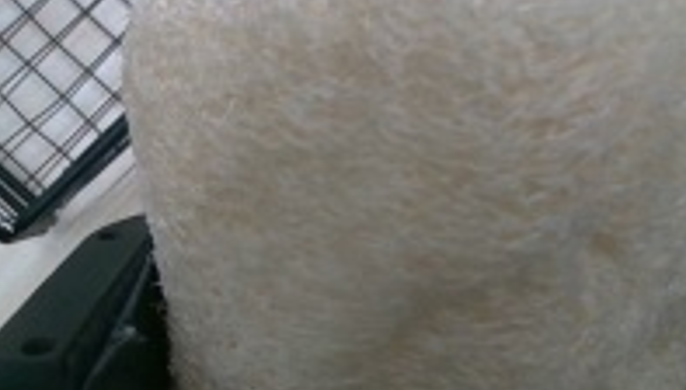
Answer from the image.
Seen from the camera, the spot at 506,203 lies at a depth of 0.065 m.
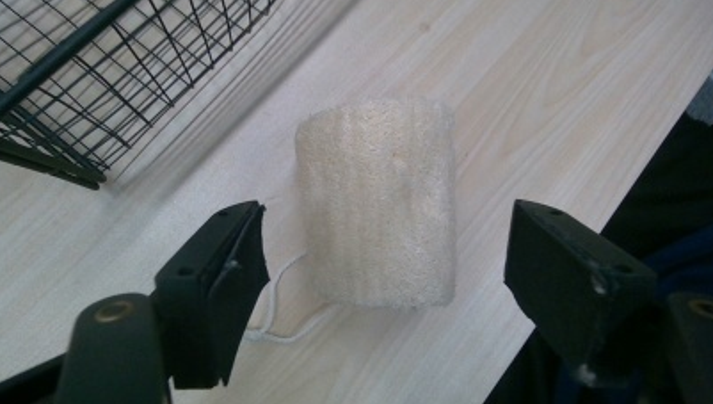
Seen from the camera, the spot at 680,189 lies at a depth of 0.292 m.
